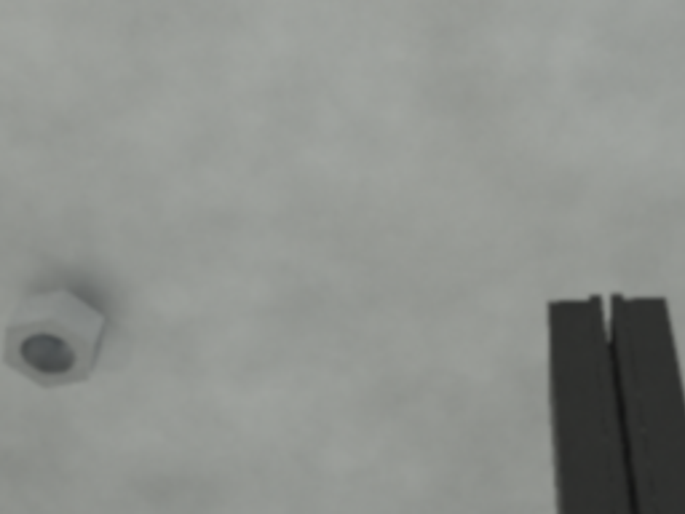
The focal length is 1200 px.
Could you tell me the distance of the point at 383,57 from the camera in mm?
398

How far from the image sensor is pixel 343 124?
0.415 meters

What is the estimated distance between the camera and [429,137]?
1.361 ft

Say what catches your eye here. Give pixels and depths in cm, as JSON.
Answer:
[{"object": "nut", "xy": [44, 352], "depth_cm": 48.5}]

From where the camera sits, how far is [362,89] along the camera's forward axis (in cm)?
40.6

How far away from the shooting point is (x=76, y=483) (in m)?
0.540

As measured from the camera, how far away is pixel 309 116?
415mm

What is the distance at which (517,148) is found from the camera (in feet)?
1.356

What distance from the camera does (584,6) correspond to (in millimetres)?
378
